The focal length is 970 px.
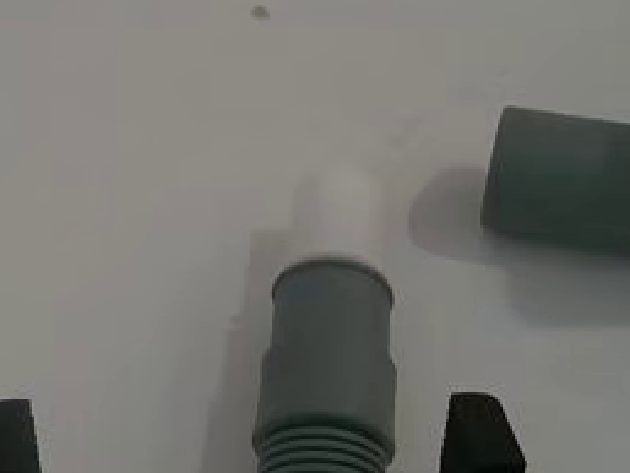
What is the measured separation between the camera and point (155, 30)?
0.240 m

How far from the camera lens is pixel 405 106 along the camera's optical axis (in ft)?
0.747

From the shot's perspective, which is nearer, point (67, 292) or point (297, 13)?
point (67, 292)

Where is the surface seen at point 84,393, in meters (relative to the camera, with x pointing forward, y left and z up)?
(0.172, 0.042, -0.029)

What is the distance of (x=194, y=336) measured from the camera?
181 millimetres

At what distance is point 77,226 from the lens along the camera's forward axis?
0.196m

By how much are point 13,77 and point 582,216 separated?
0.132m

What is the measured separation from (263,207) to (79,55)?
0.067 meters

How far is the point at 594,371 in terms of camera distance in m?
0.185

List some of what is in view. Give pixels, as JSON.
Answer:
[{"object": "white spigot", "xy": [319, 452]}]

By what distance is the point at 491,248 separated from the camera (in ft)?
0.661

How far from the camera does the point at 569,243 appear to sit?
20.1 centimetres

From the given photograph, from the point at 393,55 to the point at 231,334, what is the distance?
9.1 centimetres

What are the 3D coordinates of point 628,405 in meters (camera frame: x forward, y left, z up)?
(0.182, -0.057, -0.031)

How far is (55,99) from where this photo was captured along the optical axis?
0.728 ft

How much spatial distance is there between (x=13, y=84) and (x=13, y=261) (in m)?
0.055
